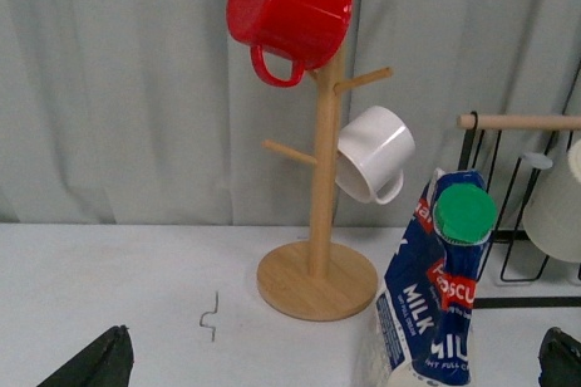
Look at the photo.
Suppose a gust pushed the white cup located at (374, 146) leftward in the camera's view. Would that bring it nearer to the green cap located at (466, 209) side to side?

no

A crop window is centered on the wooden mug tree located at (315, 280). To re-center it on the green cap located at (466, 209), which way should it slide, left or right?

right

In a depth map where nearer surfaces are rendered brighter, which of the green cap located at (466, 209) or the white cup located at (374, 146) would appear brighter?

the green cap

